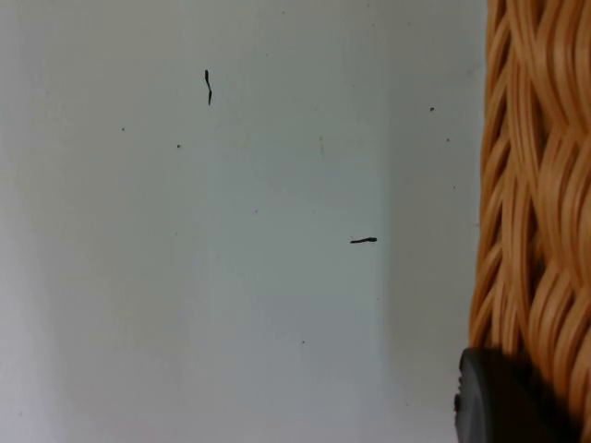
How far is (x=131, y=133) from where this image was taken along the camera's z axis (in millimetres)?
225

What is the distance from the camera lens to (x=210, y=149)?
23.4 cm

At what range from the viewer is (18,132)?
211 mm

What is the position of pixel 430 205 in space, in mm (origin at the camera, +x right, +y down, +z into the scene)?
(64, -13, 276)

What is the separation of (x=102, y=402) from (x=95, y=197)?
8.6 centimetres

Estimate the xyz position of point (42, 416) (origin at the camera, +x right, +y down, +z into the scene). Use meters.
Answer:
(-0.103, 0.074, 0.230)

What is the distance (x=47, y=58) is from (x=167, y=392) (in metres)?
0.143

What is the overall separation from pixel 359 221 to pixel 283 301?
0.167 ft

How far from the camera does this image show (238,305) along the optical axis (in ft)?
0.825

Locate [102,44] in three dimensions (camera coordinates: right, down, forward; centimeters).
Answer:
(-7.5, -7.1, 21.7)

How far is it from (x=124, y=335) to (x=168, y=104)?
0.317 feet

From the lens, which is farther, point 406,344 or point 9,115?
point 406,344

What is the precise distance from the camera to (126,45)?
0.721 feet

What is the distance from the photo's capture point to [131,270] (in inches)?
9.18

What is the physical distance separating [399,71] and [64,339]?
0.598 feet

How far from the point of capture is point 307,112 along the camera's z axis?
24.4 cm

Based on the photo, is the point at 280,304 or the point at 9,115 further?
the point at 280,304

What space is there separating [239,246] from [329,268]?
0.044 m

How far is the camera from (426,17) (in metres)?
0.255

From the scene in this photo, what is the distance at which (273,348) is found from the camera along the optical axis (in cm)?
26.2
